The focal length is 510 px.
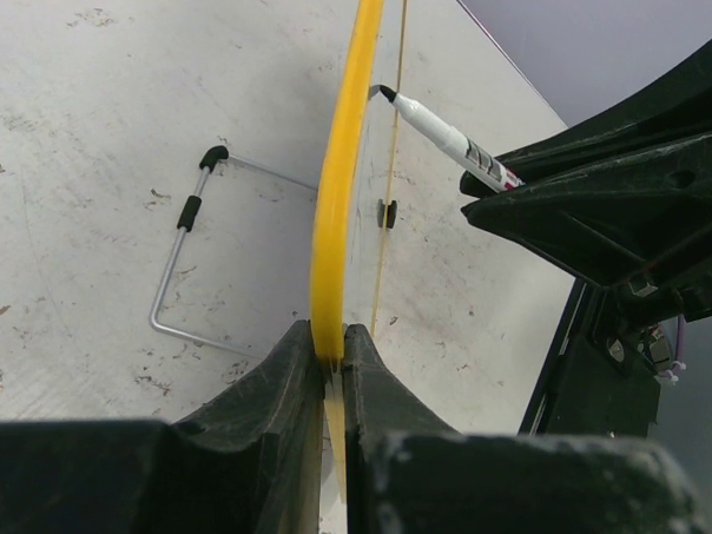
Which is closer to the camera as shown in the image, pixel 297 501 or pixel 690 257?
pixel 297 501

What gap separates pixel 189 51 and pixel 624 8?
2.007ft

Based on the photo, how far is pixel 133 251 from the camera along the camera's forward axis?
0.332 m

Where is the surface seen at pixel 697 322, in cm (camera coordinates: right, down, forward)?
(49.8, 8.1, 74.2)

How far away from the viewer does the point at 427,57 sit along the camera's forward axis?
63.2 centimetres

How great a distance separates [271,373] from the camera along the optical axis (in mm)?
101

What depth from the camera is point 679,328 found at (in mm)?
699

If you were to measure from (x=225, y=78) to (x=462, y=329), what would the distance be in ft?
1.003

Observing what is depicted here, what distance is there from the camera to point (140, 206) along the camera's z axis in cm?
34.7

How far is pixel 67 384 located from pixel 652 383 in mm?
615

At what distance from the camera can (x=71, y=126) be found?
1.126 ft

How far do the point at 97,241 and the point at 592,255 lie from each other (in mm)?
287

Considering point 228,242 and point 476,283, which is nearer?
point 228,242

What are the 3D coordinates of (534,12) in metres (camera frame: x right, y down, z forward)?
(0.269, -0.382, 0.770)

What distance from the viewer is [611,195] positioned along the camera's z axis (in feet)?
0.665

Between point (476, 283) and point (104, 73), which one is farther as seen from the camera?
point (476, 283)

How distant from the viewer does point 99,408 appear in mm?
286
